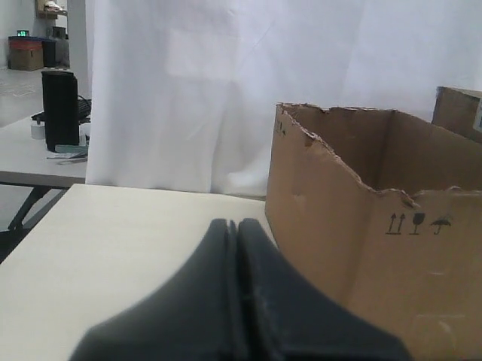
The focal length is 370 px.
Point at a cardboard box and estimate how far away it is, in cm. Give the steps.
Position in the image: (457, 113)
Opposite edges: (456, 132), (462, 89)
Apparent span = sqrt((462 - 456)**2 + (132 - 89)**2) = 43 px
Physical span ~ 5.9 cm
Distance = focal length * physical span / apparent span = 370 * 5.9 / 43 = 50.8 cm
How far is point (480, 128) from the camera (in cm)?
47.3
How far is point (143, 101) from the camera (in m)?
0.607
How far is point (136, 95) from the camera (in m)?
0.602
